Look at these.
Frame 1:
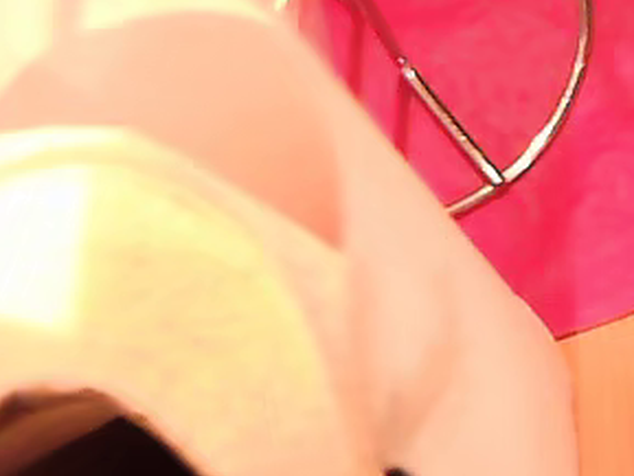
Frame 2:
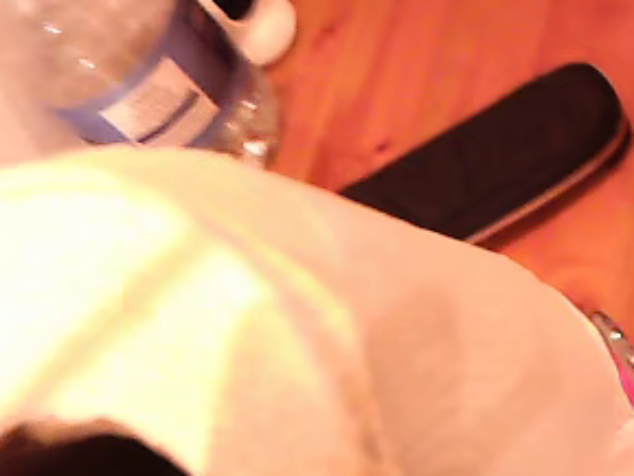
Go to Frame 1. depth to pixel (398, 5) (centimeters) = 35.2
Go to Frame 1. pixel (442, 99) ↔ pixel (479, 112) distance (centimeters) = 1.4
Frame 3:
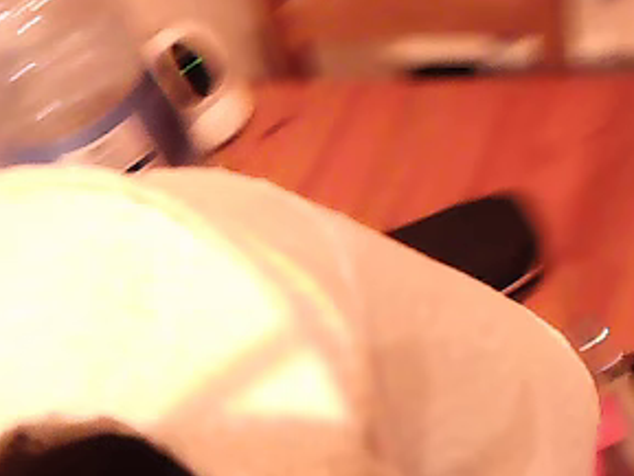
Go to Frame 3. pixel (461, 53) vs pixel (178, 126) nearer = pixel (178, 126)
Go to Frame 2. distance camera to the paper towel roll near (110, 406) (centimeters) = 10.1
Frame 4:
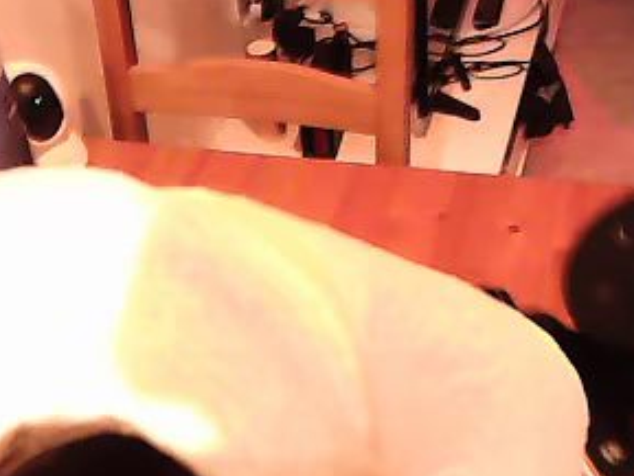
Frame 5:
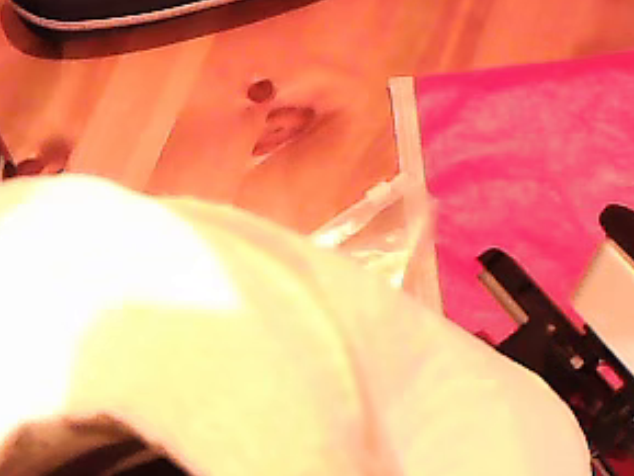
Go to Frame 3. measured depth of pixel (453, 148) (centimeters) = 88.2
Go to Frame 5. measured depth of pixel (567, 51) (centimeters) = 52.6
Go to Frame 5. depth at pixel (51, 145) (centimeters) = 53.0
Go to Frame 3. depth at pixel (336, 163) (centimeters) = 92.2
